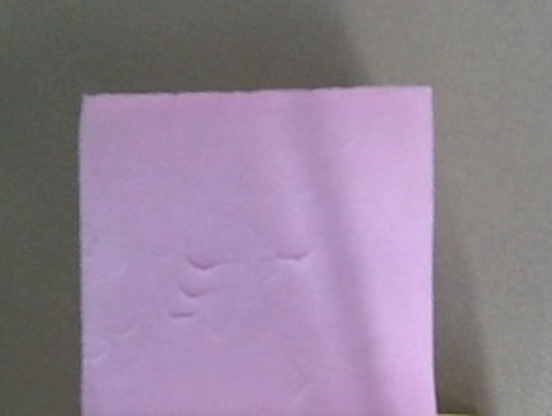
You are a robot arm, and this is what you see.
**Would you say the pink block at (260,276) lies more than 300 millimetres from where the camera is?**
Nope.

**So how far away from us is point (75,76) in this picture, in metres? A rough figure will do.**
0.20 metres.

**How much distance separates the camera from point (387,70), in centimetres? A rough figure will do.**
19 centimetres.

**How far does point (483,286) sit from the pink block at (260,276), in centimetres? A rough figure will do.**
7 centimetres.

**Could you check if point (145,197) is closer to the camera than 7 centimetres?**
Nope.

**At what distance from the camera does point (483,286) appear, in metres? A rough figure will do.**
0.18 metres.

